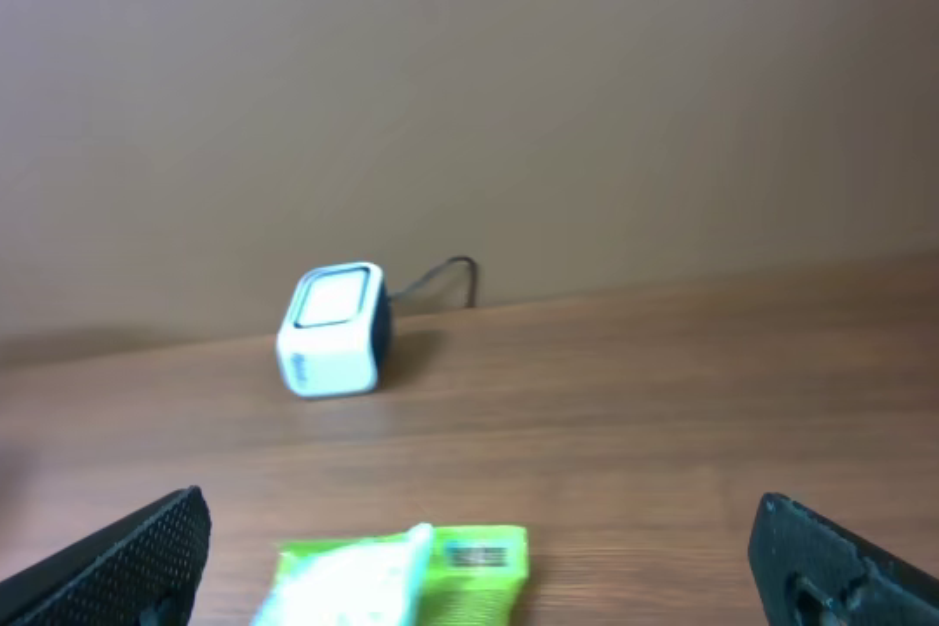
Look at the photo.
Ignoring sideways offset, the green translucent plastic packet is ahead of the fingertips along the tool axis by 14 cm.
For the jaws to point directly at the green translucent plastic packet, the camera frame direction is down.
